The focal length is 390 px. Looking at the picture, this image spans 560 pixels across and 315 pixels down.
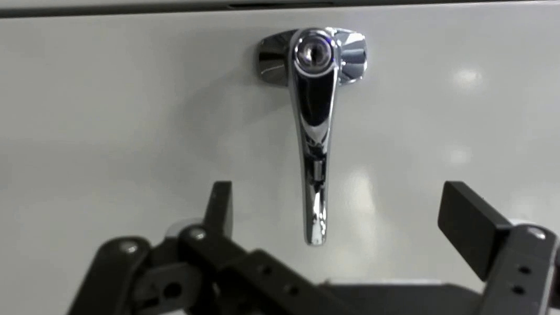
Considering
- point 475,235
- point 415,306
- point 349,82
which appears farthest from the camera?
point 349,82

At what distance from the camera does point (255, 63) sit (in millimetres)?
212

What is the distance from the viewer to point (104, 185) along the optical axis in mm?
228

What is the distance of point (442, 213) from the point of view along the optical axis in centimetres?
16.2

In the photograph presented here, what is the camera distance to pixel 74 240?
0.234 m

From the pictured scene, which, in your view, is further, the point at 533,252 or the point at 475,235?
the point at 475,235

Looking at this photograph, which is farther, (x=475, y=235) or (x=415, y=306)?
(x=475, y=235)

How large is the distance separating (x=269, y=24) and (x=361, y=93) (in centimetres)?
6.3

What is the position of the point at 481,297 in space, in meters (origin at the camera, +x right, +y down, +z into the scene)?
(0.042, 0.029, 0.083)

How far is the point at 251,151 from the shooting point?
0.224 m

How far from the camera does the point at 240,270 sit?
9.1 cm

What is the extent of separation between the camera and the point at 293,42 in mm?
177

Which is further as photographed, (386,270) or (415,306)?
(386,270)

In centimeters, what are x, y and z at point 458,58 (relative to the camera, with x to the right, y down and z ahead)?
(9.6, -5.4, 21.3)

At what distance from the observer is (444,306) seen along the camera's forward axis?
0.090 meters

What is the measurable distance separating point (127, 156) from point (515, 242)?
19.4 cm

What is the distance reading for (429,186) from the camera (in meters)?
0.228

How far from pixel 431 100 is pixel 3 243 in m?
0.272

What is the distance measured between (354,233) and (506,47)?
5.19 inches

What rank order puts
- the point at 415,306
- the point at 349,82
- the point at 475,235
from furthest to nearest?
the point at 349,82 → the point at 475,235 → the point at 415,306

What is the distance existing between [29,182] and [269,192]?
0.146 metres

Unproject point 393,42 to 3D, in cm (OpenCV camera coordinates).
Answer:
(6.1, -6.3, 21.1)

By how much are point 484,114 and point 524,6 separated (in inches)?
2.30
